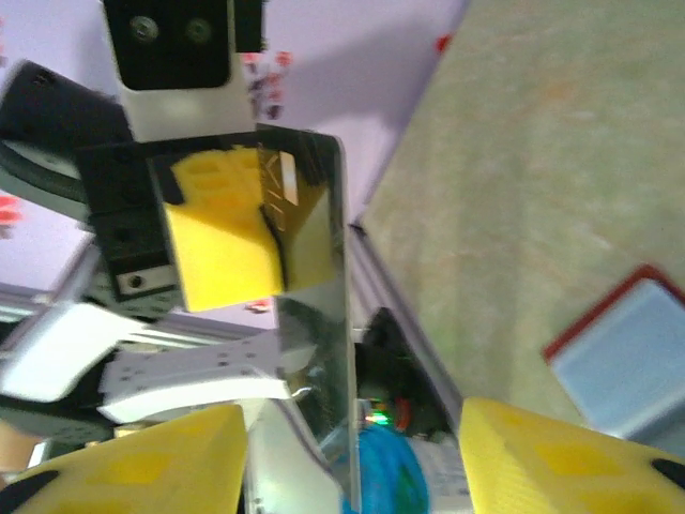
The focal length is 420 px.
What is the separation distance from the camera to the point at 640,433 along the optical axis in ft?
0.849

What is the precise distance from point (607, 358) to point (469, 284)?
171 millimetres

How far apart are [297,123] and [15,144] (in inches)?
18.49

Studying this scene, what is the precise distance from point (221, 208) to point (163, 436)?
0.067m

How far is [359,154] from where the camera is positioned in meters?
0.685

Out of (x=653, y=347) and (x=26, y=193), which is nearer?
(x=26, y=193)

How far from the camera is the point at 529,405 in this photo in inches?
13.52

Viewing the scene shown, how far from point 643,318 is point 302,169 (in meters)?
0.277

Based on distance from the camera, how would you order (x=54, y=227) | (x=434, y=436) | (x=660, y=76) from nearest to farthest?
(x=660, y=76)
(x=434, y=436)
(x=54, y=227)

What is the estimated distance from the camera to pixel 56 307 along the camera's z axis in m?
0.311

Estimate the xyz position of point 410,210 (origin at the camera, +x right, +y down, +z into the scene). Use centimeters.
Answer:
(9.1, -6.6, 58.4)

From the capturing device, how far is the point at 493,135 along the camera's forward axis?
46.4cm

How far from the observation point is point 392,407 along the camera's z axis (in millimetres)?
482

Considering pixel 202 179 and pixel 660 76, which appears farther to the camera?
pixel 660 76

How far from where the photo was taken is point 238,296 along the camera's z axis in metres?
0.120

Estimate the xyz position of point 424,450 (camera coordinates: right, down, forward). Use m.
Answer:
(0.063, 0.153, 0.330)

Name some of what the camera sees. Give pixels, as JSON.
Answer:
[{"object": "glossy card", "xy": [316, 322]}]

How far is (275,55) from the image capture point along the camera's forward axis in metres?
0.577
